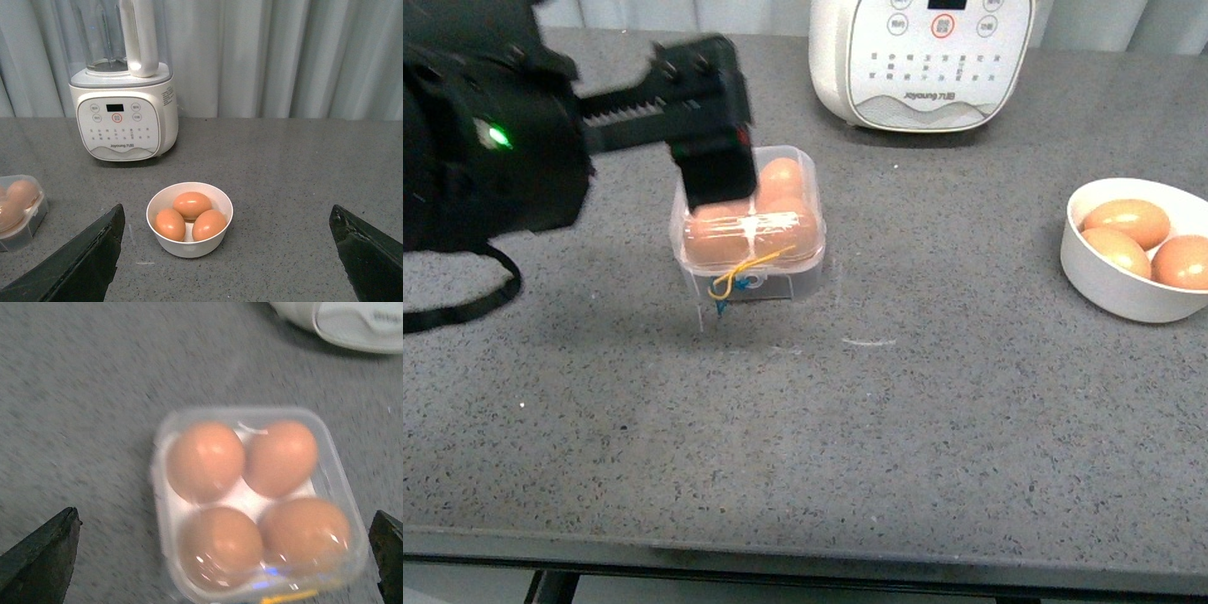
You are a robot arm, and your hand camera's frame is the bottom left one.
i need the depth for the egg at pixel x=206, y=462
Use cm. Around 17.4 cm
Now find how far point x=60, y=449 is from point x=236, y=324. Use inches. Around 7.6 in
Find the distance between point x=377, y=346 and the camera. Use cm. Around 31.8 cm
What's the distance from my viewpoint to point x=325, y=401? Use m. Around 0.305 m
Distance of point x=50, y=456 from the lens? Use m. Around 0.207 m
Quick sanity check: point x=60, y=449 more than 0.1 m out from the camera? Yep
